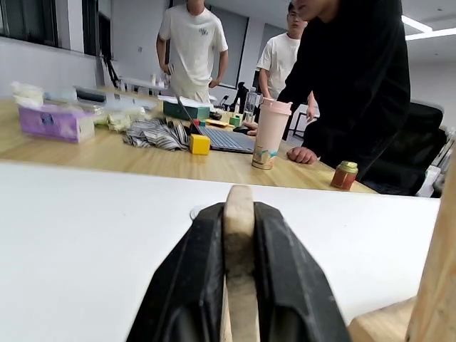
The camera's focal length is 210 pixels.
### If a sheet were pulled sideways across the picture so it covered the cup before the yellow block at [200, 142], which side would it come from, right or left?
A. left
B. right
B

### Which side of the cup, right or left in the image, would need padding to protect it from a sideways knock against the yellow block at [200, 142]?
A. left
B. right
A

